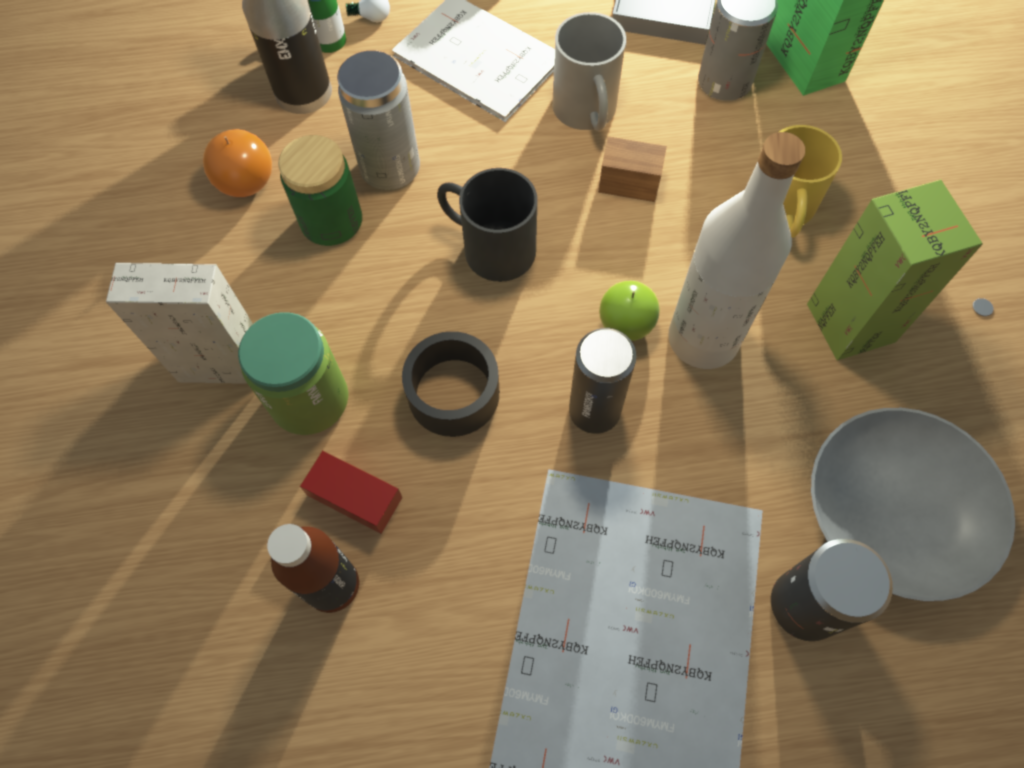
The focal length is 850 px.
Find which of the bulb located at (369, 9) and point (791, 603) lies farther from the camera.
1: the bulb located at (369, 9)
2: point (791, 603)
1
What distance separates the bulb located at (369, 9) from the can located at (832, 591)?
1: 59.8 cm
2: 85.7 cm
2
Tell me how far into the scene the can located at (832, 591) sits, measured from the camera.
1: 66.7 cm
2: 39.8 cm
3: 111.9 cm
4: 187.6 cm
1
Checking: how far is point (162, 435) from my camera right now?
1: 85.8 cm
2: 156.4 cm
1
